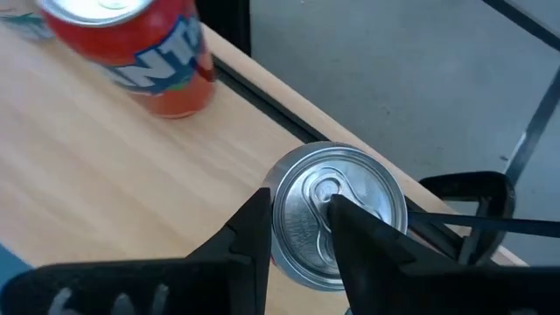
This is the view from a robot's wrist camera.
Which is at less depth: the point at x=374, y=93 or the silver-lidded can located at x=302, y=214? silver-lidded can located at x=302, y=214
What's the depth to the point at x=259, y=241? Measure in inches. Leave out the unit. 2.9
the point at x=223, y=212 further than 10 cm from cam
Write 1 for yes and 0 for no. 1
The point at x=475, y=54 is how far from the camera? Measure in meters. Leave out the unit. 1.138
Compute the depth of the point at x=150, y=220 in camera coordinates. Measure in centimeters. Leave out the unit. 19.3
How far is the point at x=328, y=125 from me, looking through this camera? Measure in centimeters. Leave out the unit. 21.5
